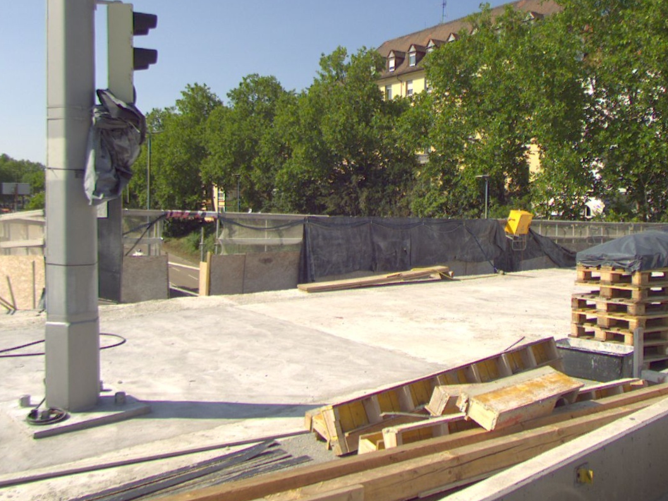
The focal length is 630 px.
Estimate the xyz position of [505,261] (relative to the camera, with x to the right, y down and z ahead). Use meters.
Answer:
(5.12, 0.31, 18.85)

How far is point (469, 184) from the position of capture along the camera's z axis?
3830 centimetres

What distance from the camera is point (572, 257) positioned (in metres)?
21.6

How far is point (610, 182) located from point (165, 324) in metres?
29.8

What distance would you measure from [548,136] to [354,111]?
20.6 metres

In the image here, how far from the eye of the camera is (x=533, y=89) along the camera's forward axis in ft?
112

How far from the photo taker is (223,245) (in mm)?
12009

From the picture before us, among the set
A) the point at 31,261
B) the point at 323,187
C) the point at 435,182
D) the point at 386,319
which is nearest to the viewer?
the point at 386,319

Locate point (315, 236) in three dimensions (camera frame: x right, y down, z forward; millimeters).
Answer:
(-407, -295, 13784)

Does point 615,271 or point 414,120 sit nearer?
point 615,271

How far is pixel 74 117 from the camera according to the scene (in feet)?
15.8

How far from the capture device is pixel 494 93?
39.3 metres

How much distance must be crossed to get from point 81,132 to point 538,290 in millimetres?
10669

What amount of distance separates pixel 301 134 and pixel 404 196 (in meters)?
10.5

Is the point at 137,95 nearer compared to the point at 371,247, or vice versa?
the point at 137,95

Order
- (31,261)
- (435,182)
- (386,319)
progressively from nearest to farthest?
(386,319), (31,261), (435,182)

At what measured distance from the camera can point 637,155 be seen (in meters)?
32.5

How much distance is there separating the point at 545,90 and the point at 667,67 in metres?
6.04

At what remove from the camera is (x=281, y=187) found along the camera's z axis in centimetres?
5412

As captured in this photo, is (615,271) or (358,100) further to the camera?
(358,100)

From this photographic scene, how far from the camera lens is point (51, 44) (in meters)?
4.76

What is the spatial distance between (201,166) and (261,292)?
208 feet

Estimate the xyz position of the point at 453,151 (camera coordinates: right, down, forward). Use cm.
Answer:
(788, -624, 4116)
